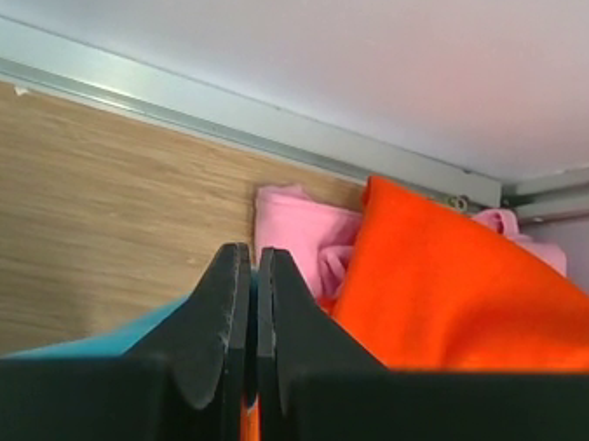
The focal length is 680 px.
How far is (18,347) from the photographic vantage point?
31.3cm

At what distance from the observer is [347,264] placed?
38.5cm

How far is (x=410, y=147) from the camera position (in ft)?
1.556

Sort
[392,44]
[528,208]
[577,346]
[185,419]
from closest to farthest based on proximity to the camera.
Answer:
[185,419], [392,44], [577,346], [528,208]

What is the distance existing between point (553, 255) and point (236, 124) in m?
0.236

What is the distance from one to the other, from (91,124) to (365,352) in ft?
0.932

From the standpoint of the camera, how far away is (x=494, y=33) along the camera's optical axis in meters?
0.311

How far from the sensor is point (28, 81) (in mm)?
333

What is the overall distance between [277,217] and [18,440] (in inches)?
13.42

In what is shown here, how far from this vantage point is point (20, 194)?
1.053 feet

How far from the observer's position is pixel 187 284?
361 mm

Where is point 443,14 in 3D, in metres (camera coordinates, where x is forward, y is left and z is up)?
(0.298, -0.066, 0.091)

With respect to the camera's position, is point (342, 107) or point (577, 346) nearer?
point (577, 346)

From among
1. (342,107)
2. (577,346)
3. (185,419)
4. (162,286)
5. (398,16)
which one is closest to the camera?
(185,419)

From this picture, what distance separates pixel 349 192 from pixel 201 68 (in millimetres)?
119

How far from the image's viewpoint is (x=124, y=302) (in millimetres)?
342

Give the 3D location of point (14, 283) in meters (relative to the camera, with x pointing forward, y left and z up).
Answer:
(0.315, 0.131, -0.029)

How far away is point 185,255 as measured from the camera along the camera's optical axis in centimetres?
36.2

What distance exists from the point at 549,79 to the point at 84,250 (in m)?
0.250

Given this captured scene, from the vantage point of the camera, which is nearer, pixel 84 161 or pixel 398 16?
pixel 398 16

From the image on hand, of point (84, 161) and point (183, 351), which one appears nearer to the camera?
point (183, 351)

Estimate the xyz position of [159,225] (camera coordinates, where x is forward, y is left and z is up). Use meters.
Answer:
(0.356, 0.071, -0.003)
